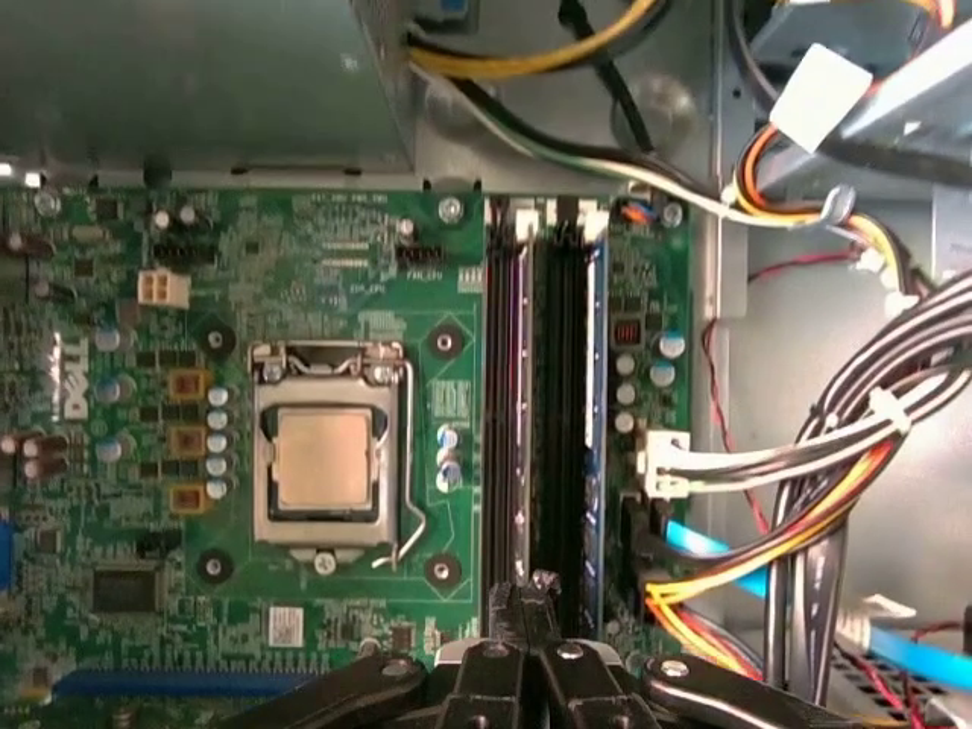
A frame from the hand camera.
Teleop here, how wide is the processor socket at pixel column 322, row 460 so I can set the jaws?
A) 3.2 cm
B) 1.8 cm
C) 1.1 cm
A)
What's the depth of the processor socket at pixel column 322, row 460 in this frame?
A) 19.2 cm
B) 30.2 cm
A)
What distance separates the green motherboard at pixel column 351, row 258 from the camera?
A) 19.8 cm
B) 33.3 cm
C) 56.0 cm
A)
